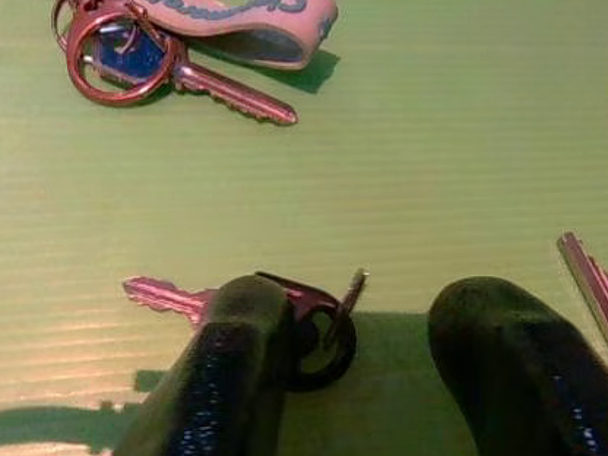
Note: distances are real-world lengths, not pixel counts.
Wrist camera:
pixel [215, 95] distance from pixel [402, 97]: 4.7 cm
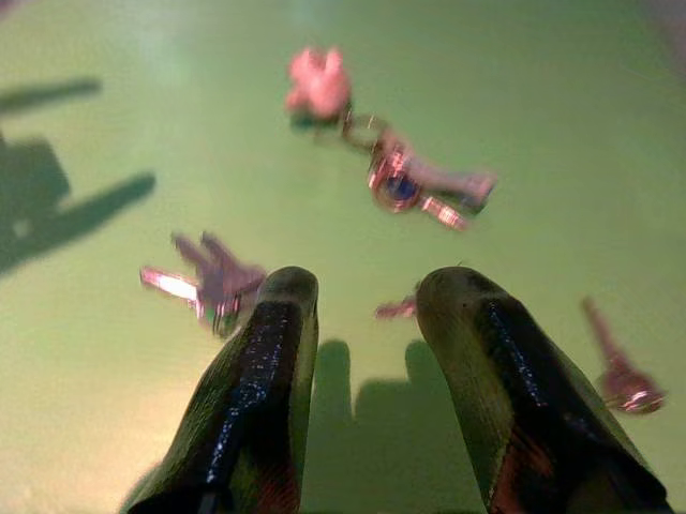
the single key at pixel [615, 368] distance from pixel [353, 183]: 15.1 cm
